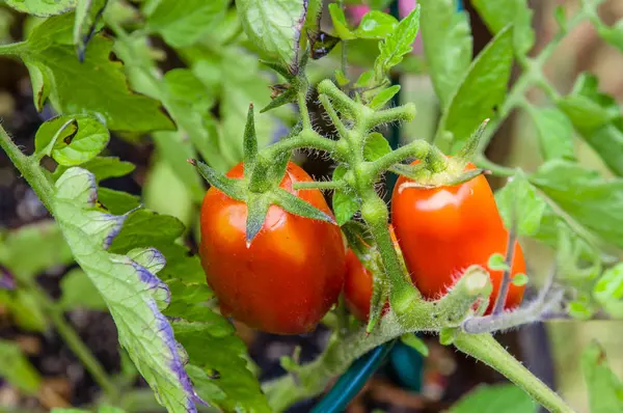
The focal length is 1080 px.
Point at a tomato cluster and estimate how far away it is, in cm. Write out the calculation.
Location: (324, 263)
Edges: (206, 269), (517, 244)
Apparent span = √((517 − 206)² + (269 − 244)²) = 312 px
True span ≈ 7.5 cm
Depth = focal length × true span / apparent span = 1080 × 7.5 / 312 = 26.0 cm
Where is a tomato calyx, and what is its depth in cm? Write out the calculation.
Location: (260, 185)
Edges: (190, 159), (334, 223)
Apparent span = √((334 − 190)² + (223 − 159)²) = 158 px
True span ≈ 3.7 cm
Depth = focal length × true span / apparent span = 1080 × 3.7 / 158 = 25.3 cm
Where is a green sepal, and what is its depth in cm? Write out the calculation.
Location: (249, 143)
Edges: (248, 176), (251, 104)
Apparent span = √((251 − 248)² + (176 − 104)²) = 72 px
True span ≈ 1.7 cm
Depth = focal length × true span / apparent span = 1080 × 1.7 / 72 = 25.5 cm
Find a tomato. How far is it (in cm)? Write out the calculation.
Location: (272, 259)
Edges: (206, 195), (326, 311)
Apparent span = √((326 − 206)² + (311 − 195)²) = 167 px
True span ≈ 4.0 cm
Depth = focal length × true span / apparent span = 1080 × 4.0 / 167 = 25.9 cm
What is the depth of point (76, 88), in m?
0.283
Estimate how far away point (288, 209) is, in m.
0.253
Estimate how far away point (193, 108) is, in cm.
32.8
